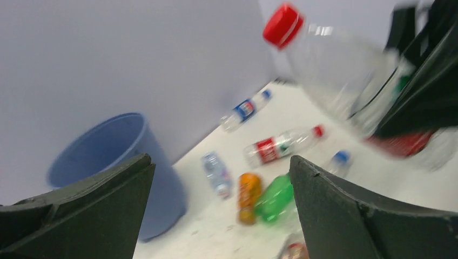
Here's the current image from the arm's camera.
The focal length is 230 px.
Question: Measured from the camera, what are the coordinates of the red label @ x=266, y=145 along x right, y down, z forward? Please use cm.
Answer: [10.7, 3.6, 64.3]

